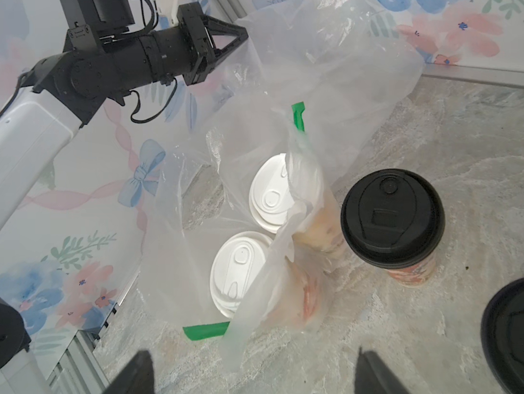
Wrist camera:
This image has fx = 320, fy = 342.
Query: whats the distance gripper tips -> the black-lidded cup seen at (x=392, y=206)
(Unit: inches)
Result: Roughly 9.1 in.
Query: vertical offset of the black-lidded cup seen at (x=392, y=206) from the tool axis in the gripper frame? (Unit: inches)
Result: 2.3 in down.
